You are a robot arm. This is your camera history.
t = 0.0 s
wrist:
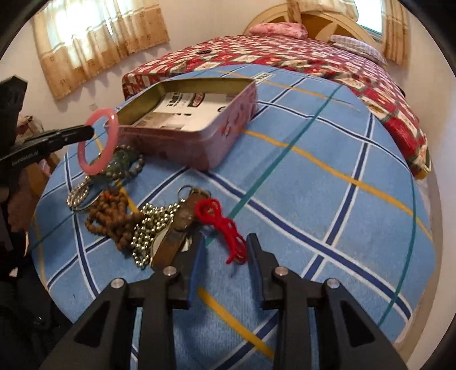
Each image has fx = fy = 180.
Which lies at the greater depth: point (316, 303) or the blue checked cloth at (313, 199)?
blue checked cloth at (313, 199)
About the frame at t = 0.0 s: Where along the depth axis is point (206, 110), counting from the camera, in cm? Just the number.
25.2
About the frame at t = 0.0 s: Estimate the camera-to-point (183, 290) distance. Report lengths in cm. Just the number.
6.9
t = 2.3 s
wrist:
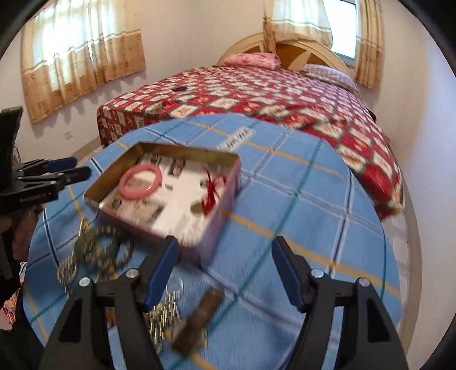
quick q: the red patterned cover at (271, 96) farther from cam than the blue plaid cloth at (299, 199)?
yep
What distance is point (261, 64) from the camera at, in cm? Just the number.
144.0
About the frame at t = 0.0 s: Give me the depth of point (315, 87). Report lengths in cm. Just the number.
24.7
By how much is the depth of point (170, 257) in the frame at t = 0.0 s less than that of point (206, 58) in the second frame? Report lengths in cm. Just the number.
194.3
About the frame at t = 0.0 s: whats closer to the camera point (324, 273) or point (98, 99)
point (324, 273)
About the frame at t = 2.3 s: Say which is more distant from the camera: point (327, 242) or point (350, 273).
point (327, 242)
